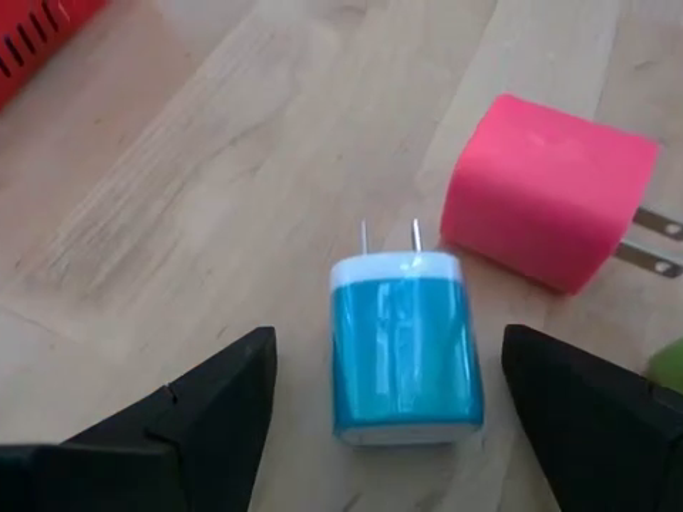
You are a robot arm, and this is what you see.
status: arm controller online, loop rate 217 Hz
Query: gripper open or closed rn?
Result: Open
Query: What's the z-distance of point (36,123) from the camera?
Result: Estimated at 0.165 metres.
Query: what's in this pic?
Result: A wrist-camera view of two plug-in chargers, one blue and white and one pink, on a light wood surface with black gripper fingers at the bottom.
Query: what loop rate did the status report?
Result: The reported loop rate is 217 Hz.
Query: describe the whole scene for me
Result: A blue charger with white ends sits on a light wood surface between two black gripper fingers, its metal prongs pointing away from the camera. A pink charger lies to the upper right with its prongs pointing right. Part of a red slotted object shows in the top left corner, and a bit of something green is at the right edge.
